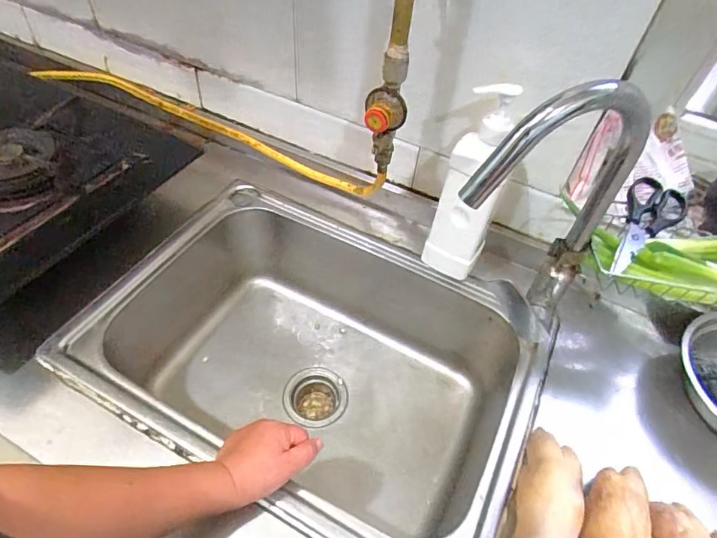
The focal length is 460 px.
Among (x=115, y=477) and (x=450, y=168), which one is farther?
(x=450, y=168)

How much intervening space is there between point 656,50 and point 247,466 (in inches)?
28.41

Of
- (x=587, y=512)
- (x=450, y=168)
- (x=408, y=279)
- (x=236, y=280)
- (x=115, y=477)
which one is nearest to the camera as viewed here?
(x=115, y=477)

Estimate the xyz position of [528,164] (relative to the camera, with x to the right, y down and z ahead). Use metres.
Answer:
(0.238, -0.147, 0.644)

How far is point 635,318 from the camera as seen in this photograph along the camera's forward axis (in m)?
0.731

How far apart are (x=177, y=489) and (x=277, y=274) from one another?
509 millimetres

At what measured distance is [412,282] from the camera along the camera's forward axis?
0.779 m

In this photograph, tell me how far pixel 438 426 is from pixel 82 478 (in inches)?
21.69

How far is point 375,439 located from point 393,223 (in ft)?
1.202

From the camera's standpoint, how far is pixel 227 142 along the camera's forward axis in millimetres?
903

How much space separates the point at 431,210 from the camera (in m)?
0.782

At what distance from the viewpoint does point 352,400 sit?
0.800m

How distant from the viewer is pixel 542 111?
1.257ft

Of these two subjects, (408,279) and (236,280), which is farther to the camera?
(236,280)

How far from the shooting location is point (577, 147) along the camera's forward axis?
2.017 feet

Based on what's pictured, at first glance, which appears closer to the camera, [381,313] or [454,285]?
[454,285]

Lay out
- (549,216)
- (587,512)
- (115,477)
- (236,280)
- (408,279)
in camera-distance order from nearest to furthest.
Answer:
(115,477) < (587,512) < (549,216) < (408,279) < (236,280)

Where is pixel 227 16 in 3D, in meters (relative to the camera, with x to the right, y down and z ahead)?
(-0.204, -0.391, 0.712)

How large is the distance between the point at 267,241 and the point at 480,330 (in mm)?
409

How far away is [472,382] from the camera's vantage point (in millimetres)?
814

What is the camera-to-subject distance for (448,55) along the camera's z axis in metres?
0.617

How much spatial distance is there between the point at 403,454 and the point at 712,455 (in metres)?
0.421

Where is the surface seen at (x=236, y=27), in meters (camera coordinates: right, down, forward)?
(-0.191, -0.379, 0.721)
